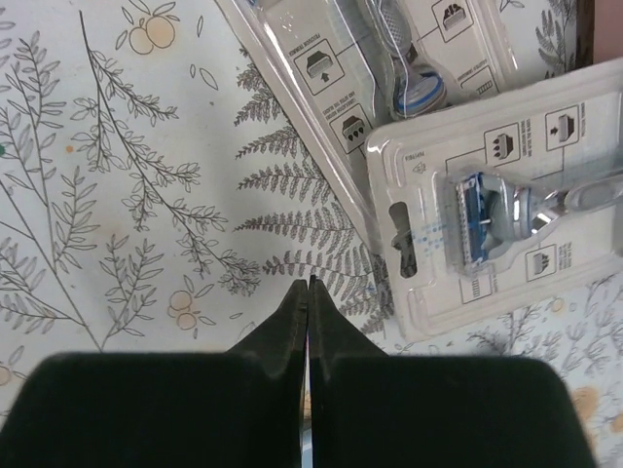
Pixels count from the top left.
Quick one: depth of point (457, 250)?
The camera is 17.2 cm from point (457, 250).
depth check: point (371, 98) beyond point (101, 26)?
yep
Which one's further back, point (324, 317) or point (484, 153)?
Point (484, 153), I'd say.
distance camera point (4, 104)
12.9 cm.
